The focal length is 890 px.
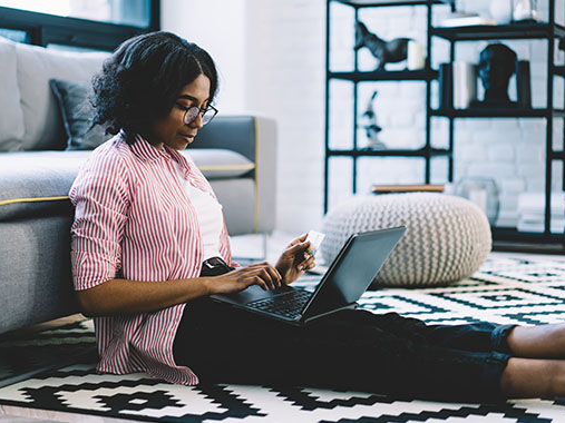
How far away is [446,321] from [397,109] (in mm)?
2460

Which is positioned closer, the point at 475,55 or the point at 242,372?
the point at 242,372

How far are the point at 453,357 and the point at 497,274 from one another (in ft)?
5.93

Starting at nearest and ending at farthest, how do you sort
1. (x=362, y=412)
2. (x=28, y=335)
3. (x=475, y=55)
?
(x=362, y=412) < (x=28, y=335) < (x=475, y=55)

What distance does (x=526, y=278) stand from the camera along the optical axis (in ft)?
10.5

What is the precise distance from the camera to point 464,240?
2.87 metres

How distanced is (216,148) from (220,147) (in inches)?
0.5

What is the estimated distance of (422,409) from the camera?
5.23 feet

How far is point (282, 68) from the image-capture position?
4.91 m

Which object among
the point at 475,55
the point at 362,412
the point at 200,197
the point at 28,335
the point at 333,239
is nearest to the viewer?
the point at 362,412

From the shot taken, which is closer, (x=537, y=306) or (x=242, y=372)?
(x=242, y=372)

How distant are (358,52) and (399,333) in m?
3.29

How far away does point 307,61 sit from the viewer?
4.88 m

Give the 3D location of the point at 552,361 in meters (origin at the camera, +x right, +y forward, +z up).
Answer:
(0.47, 1.55, -0.26)

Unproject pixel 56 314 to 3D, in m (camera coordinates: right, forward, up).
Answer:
(-0.46, 1.82, -0.21)

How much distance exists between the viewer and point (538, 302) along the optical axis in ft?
8.82

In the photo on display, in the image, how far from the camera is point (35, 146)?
10.1 ft

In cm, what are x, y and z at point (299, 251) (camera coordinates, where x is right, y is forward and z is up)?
(3, 183, -8)

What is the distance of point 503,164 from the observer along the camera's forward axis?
4470mm

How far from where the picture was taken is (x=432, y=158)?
15.0 ft

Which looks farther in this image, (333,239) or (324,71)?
(324,71)

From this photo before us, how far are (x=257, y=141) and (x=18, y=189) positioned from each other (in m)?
1.84

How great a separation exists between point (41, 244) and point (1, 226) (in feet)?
0.36
